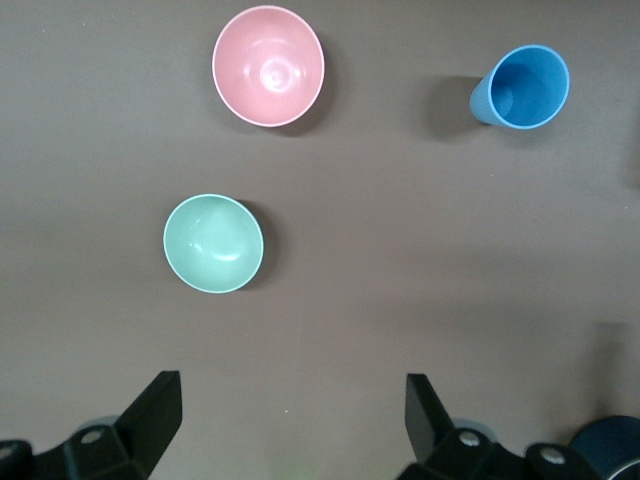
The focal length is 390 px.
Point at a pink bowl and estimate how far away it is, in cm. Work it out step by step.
Location: (267, 65)
Endpoints: (227, 25), (309, 107)
Size in the image = sqrt((309 - 227)**2 + (107 - 25)**2) = 116 px
Real size ~ 13.6 cm
Depth = focal length * real size / size in the image = 390 * 13.6 / 116 = 45.7 cm
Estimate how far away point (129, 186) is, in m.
0.558
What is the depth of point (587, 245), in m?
0.536
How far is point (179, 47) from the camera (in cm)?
51.2
